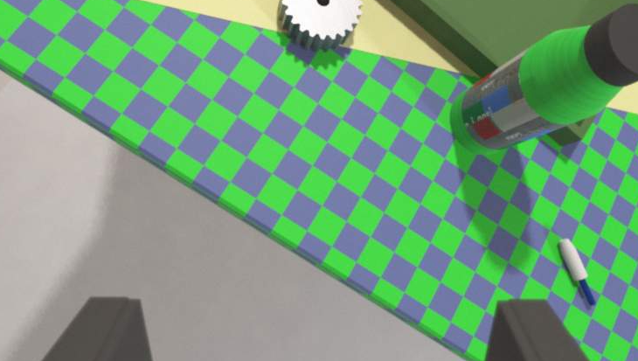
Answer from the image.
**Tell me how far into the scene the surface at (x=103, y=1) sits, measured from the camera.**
It's about 0.263 meters away.

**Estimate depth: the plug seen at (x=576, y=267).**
Close to 0.291 meters.

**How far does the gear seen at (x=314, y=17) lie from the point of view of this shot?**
It's about 0.267 meters away.

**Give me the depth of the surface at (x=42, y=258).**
Around 0.819 meters.

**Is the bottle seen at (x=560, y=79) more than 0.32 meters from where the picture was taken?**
no

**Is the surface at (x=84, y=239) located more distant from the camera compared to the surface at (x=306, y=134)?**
yes

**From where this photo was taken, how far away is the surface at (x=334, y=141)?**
I'd estimate 0.278 meters.

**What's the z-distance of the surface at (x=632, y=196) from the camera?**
Depth: 0.318 meters.

